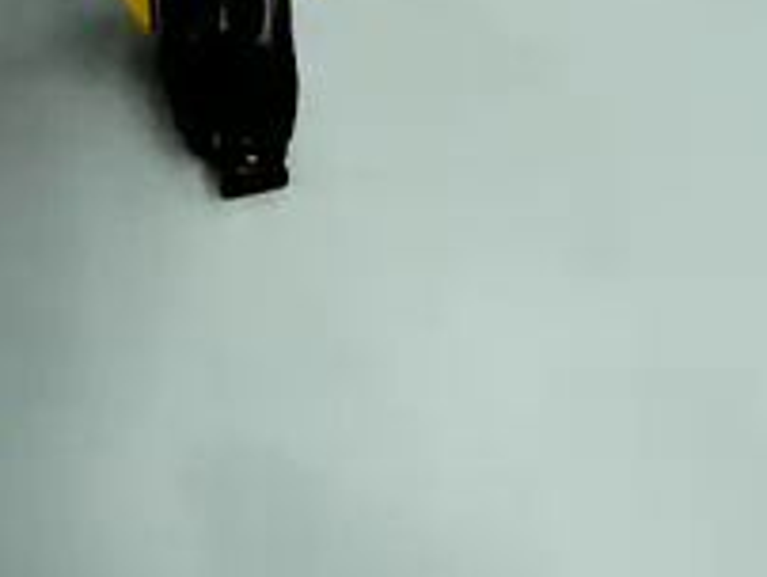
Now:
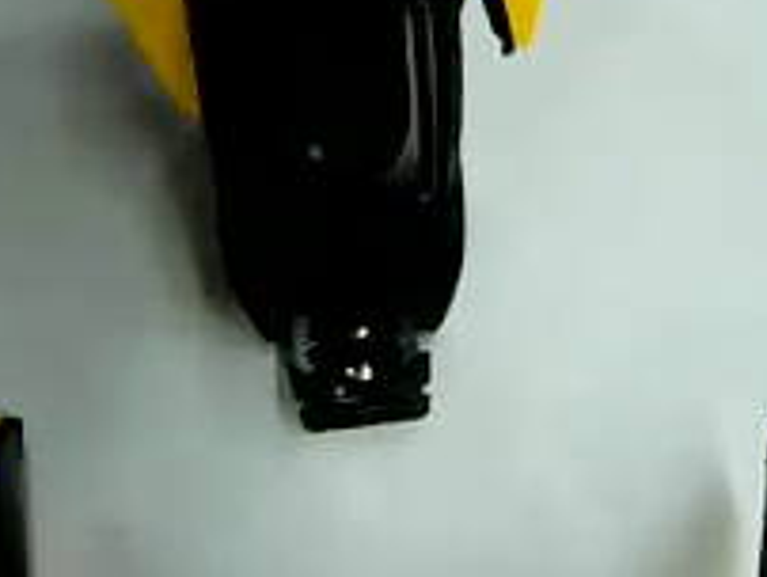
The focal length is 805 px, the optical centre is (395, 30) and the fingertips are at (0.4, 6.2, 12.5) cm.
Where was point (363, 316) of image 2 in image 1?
[248, 132]
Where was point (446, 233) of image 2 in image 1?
[287, 79]
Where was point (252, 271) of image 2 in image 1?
[185, 105]
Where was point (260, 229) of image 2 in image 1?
[188, 75]
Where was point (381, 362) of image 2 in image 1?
[260, 155]
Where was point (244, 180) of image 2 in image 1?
[178, 54]
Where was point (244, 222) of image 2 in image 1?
[178, 75]
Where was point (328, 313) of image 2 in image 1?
[229, 121]
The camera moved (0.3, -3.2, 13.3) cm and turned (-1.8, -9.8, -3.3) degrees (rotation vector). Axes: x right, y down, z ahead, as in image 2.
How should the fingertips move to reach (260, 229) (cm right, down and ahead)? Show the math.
Same point in image 1: (188, 75)
Lens distortion: small
With the camera's turn undone = (188, 75) rotated by (1.8, 9.8, 3.3) degrees = (329, 41)
Shift in y = 41 - 229 = -188 px
Pixels from centre = 41 - 30 = 11 px
Depth = (focal length * move down - pixels from centre * move ahead) / shift = (805 * (-3.2) - 11 * 13.3) / (-188) = (-2576 - 146.3) / (-188) = -2722.3 / (-188) = 14.5 cm
Right of the camera = (x - centre x) * depth / focal length = (260 - 395) * 14.5 / 805 = -2.4 cm
Down from the camera = (y - centre y) * depth / focal length = (229 - 30) * 14.5 / 805 = 3.6 cm
From the fingertips = (right, down, depth) - fingertips = (-2.4, 3.6, 14.5) - (0.4, 6.2, 12.5) = (-2.8, -2.6, 2.0) cm
Would the fingertips close on that exact spot? no
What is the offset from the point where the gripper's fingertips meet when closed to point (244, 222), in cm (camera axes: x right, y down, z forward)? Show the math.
Same point in image 1: (178, 75)
Lens distortion: small
With the camera's turn undone = (178, 75) rotated by (1.8, 9.8, 3.3) degrees = (319, 40)
Shift in y = 40 - 222 = -182 px
Pixels from centre = 40 - 30 = 10 px
Depth = (focal length * move down - pixels from centre * move ahead) / shift = (805 * (-3.2) - 10 * 13.3) / (-182) = (-2576 - 133) / (-182) = -2709 / (-182) = 14.9 cm
Right of the camera: about -2.9 cm
Down from the camera: about 3.7 cm
From the fingertips = (right, down, depth) - fingertips = (-2.9, 3.7, 14.9) - (0.4, 6.2, 12.5) = (-3.3, -2.5, 2.4) cm
Would the fingertips close on that exact spot? no
